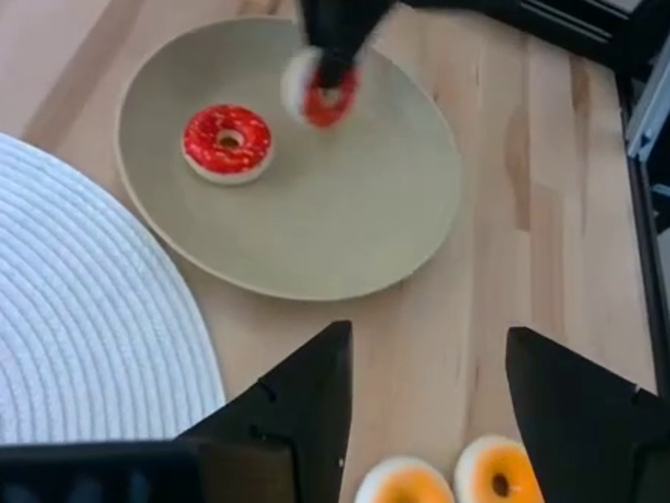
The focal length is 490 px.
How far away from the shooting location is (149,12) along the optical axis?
1.115 feet

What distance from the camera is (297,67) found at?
0.293 m

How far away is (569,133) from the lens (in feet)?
1.289

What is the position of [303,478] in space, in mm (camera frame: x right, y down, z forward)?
(-4, 33, 70)

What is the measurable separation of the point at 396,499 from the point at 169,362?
12.6 centimetres

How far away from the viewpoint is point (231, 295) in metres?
0.266

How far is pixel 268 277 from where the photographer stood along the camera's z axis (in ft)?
0.878

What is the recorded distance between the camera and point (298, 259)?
0.915 ft

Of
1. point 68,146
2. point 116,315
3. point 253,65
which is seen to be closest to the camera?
point 116,315

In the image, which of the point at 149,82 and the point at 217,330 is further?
the point at 149,82

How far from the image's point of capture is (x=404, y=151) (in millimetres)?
330

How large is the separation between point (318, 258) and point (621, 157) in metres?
0.293

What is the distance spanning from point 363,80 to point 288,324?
0.182 meters

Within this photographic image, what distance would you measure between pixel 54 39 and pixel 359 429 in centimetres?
28.9

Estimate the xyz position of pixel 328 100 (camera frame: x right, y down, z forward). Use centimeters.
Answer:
(-0.3, -9.0, 29.5)

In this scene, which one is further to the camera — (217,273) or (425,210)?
(425,210)

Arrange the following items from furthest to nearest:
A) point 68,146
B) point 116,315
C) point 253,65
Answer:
point 253,65 → point 68,146 → point 116,315

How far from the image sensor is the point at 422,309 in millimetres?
288

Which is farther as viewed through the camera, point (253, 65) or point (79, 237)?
point (253, 65)

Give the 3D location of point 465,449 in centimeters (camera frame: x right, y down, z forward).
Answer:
(6.9, 10.4, 24.7)

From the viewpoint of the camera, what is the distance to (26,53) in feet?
0.997

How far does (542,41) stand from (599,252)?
222mm

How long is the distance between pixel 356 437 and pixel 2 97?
265 millimetres
